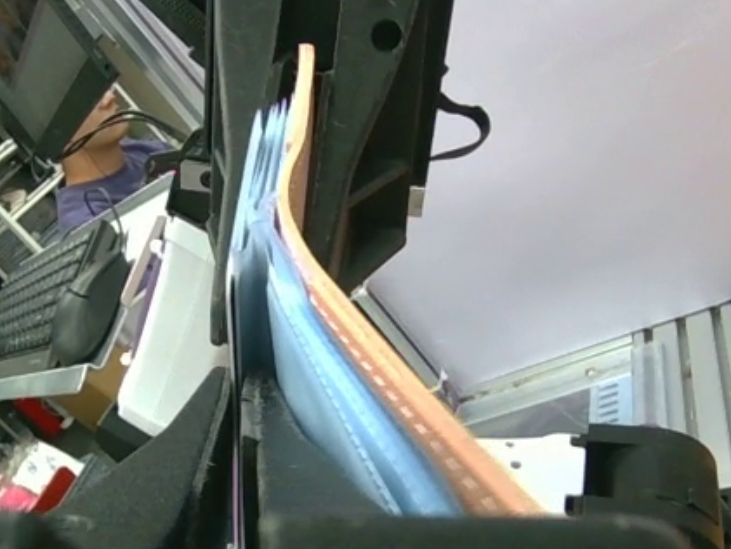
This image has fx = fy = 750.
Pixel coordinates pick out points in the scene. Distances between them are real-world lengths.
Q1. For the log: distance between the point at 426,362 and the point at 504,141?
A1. Roughly 0.268m.

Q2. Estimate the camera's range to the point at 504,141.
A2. Roughly 0.662m.

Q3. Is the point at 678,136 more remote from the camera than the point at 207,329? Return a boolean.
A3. True

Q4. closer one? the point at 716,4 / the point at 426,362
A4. The point at 716,4.

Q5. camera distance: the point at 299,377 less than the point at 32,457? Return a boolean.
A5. True

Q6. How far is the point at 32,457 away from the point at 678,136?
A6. Roughly 3.608m.

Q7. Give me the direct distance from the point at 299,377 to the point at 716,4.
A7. Roughly 0.560m.

